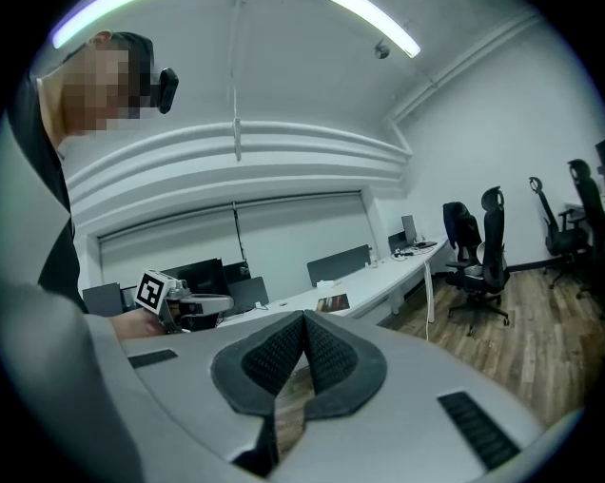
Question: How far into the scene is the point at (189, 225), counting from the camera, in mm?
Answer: About 1252 mm.

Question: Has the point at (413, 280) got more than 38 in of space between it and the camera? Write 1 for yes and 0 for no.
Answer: 1

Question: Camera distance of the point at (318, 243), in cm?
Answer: That's 169.7 cm.

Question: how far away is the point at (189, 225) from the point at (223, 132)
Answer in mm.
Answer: Approximately 966 mm.

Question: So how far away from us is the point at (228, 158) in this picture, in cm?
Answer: The point at (228, 158) sits about 117.5 cm away.

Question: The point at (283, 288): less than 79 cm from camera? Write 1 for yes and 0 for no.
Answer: 0

